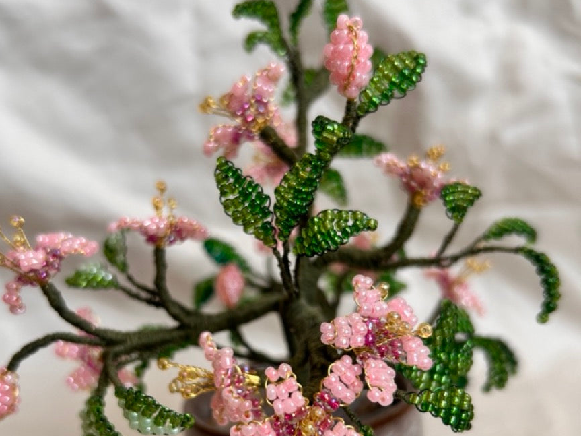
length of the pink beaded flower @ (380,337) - 2.9 cm.
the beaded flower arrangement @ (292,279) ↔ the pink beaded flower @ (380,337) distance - 4.1 cm.
